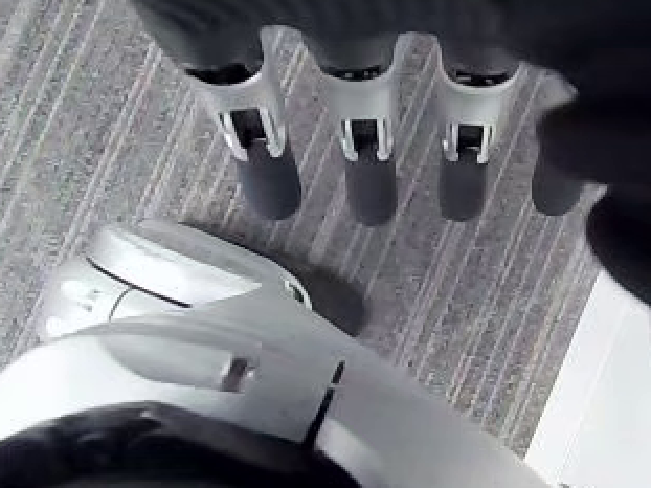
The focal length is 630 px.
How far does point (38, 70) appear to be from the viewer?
0.616m

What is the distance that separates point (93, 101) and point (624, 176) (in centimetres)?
60.8

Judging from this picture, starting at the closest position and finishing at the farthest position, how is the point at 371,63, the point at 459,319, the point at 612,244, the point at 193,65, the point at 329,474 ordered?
the point at 612,244
the point at 329,474
the point at 193,65
the point at 371,63
the point at 459,319

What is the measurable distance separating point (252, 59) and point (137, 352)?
0.057 m

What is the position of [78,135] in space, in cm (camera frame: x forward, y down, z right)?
(61.2, -9.1, -20.2)

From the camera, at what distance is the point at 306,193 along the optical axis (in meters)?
0.605

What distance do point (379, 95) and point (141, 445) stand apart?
0.382 ft

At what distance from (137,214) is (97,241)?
0.125ft

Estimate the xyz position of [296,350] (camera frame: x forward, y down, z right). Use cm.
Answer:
(12.1, 2.0, -0.5)

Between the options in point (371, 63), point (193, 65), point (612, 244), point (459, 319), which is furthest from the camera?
point (459, 319)

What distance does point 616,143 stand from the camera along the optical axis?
0.058 meters

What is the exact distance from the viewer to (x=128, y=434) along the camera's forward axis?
96 mm

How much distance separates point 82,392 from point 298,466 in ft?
0.142

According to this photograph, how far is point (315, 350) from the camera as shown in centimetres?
12.2

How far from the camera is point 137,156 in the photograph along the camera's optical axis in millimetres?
610

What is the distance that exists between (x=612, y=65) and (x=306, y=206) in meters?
0.549

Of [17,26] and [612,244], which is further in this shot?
[17,26]

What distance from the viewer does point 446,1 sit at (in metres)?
0.081

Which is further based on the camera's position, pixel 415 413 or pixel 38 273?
pixel 38 273

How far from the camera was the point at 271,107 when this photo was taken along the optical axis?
0.156 meters

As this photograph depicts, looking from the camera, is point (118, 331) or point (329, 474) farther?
point (118, 331)

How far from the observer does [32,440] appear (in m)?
0.085

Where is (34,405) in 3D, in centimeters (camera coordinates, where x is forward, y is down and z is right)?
(11.0, 2.5, -4.3)
